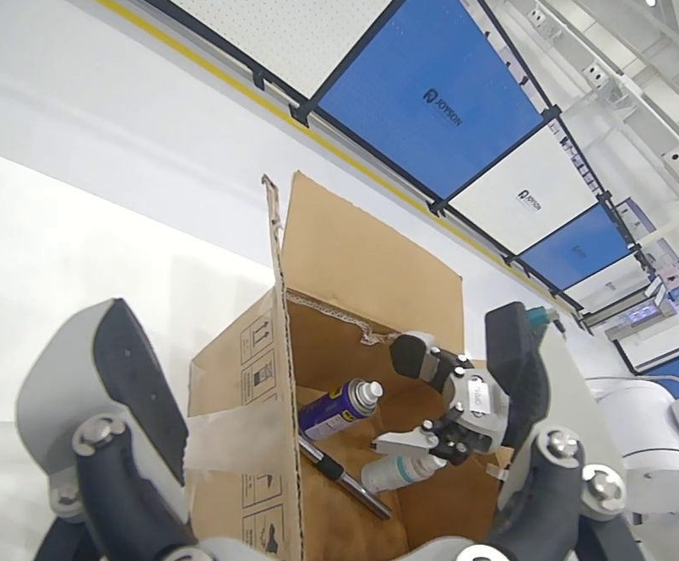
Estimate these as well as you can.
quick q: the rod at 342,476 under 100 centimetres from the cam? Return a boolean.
True
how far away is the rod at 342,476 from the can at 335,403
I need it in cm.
About 10.1 centimetres
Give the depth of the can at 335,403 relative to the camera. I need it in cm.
About 43.0 centimetres
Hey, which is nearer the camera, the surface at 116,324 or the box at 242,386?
The surface at 116,324
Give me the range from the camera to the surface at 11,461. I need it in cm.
About 28.2 centimetres
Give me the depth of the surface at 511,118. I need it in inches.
About 109.1 inches
